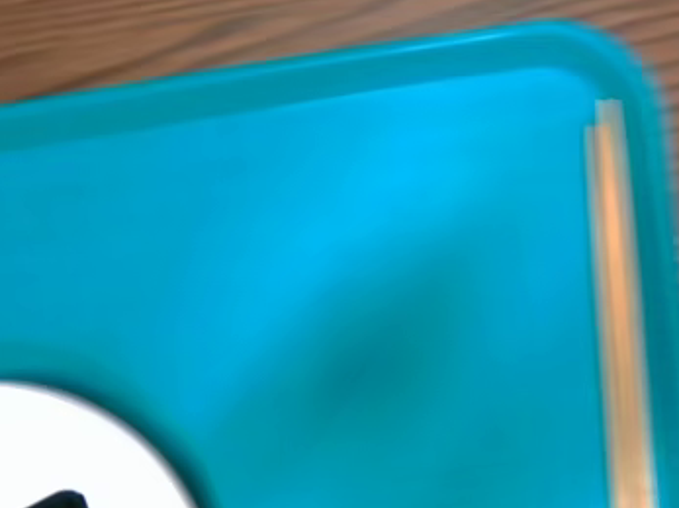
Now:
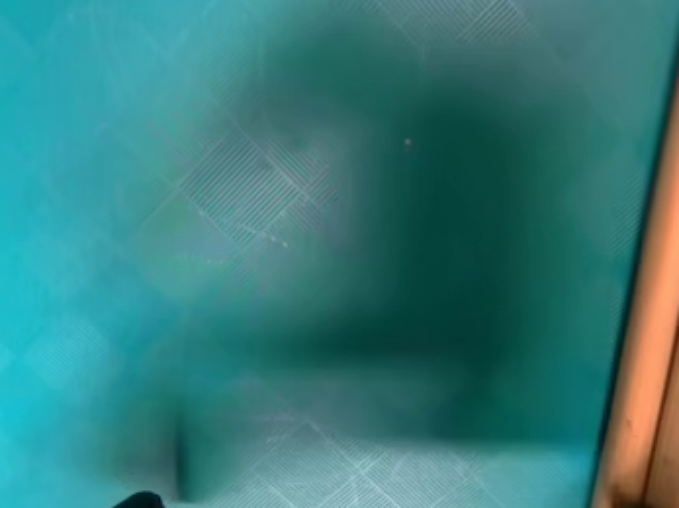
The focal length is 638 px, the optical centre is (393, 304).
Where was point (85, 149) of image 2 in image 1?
[430, 266]
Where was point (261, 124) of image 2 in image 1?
[485, 248]
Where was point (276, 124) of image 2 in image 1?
[490, 247]
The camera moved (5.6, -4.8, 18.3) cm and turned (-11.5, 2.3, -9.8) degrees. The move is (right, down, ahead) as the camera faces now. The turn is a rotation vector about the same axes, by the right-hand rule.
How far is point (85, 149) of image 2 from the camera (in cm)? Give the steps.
Match in image 1: (430, 266)
Lens distortion: small
Without the rotation = (430, 266) rotated by (11.5, -2.3, 9.8) degrees = (422, 140)
Shift in x = 422 − 85 = 337 px
Pixels from centre = 422 − 393 = 29 px
Depth = (focal length × move right − pixels from centre × move ahead) ÷ shift = (638 × 5.6 − 29 × 18.3) ÷ 337 = (3572.8 − 530.7) ÷ 337 = 3042.1 ÷ 337 = 9.0 cm
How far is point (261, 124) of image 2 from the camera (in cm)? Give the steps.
Match in image 1: (485, 248)
Lens distortion: small
Without the rotation = (485, 248) rotated by (11.5, -2.3, 9.8) degrees = (481, 131)
Shift in x = 481 − 261 = 220 px
Pixels from centre = 481 − 393 = 88 px
Depth = (focal length × move right − pixels from centre × move ahead) ÷ shift = (638 × 5.6 − 88 × 18.3) ÷ 220 = (3572.8 − 1610.4) ÷ 220 = 1962.4 ÷ 220 = 8.9 cm
